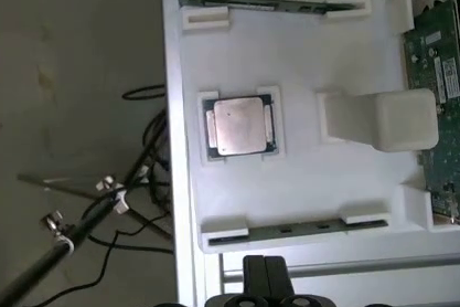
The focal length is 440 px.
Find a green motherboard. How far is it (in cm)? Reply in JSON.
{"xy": [432, 45], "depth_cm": 30.1}
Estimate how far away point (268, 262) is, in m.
0.143
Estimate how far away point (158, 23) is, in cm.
119.9
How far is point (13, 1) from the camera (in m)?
1.201
